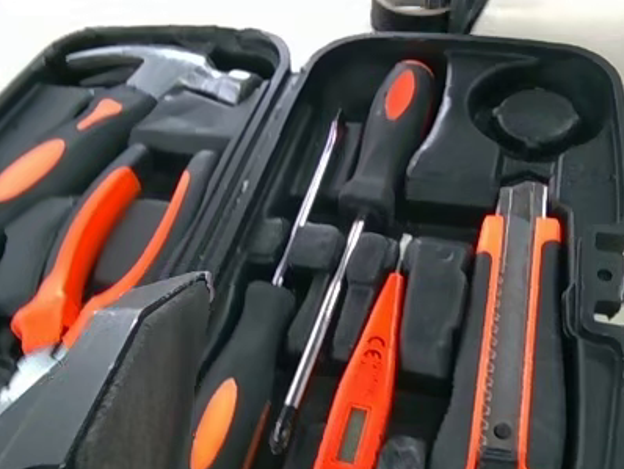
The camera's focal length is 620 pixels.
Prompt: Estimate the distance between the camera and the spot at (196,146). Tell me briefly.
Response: Roughly 11.0 inches.

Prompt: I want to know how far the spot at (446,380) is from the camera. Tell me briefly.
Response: Roughly 7.7 inches from the viewpoint.

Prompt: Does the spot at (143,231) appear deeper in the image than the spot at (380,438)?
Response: yep

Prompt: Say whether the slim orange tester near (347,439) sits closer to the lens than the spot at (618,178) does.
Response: yep

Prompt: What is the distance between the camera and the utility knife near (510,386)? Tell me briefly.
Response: Somewhere near 7.2 inches.

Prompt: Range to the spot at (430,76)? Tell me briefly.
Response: Maybe 11.0 inches.

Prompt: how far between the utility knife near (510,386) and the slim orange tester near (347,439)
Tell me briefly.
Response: ~2.0 inches

